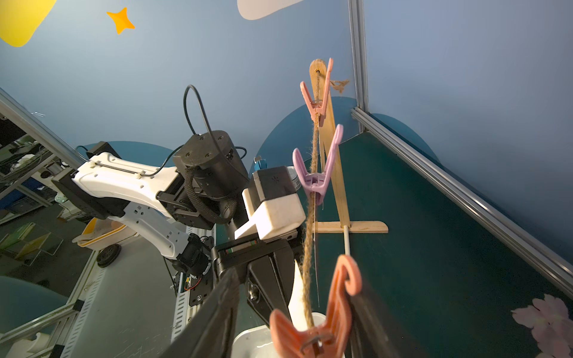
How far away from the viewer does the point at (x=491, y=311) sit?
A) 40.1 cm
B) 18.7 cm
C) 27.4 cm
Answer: A) 40.1 cm
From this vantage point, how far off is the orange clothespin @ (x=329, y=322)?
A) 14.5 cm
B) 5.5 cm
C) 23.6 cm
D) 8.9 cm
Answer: D) 8.9 cm
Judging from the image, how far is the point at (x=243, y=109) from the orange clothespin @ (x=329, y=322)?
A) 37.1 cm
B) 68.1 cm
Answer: B) 68.1 cm
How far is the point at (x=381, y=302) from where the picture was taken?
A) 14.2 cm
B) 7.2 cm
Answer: B) 7.2 cm
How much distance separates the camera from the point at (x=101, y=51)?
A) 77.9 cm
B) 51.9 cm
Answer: B) 51.9 cm
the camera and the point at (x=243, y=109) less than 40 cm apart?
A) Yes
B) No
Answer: B) No
